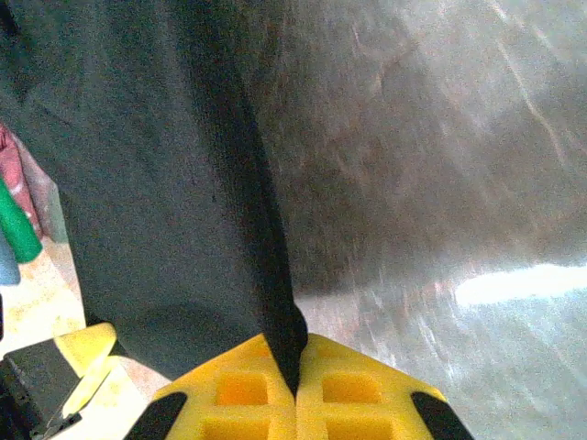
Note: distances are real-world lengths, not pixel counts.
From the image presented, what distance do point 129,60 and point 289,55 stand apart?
0.09 meters

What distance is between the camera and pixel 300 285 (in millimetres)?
152

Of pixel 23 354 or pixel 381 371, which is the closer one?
pixel 381 371

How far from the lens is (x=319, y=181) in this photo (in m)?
0.12

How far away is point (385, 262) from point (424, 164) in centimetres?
3.7

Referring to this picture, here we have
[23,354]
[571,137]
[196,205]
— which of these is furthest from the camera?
[23,354]

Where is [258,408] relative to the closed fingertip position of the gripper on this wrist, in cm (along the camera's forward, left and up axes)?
(-3.4, 0.7, 0.3)

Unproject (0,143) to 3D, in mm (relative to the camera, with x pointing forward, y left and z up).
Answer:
(379, 317, 79)

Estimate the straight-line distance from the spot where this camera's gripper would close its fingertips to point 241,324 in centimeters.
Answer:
9.2

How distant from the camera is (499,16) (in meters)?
0.07

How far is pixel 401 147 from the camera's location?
9.3 centimetres

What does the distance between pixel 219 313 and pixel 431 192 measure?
0.13 metres

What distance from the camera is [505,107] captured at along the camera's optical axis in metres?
0.07

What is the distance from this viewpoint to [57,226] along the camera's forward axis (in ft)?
1.46

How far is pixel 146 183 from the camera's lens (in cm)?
18.5

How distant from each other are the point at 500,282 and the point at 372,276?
0.04 metres

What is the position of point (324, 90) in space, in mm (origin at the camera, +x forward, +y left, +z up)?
(101, -8, 36)

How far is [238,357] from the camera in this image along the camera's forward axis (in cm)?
7.7

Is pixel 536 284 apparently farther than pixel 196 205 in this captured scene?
No

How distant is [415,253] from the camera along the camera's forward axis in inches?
4.14

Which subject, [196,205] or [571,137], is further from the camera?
[196,205]

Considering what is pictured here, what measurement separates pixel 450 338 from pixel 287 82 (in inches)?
3.69

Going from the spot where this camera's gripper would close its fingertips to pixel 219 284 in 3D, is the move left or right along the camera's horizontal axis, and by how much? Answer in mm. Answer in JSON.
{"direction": "left", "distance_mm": 39}

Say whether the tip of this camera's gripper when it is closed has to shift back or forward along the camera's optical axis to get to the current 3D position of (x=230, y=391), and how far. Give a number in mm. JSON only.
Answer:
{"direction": "back", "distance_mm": 22}

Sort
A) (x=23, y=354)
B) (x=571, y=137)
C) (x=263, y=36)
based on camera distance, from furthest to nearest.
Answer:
(x=23, y=354)
(x=263, y=36)
(x=571, y=137)

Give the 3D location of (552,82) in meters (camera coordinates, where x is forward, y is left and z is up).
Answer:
(0.067, -0.048, 0.025)

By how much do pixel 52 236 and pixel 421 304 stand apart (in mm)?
536
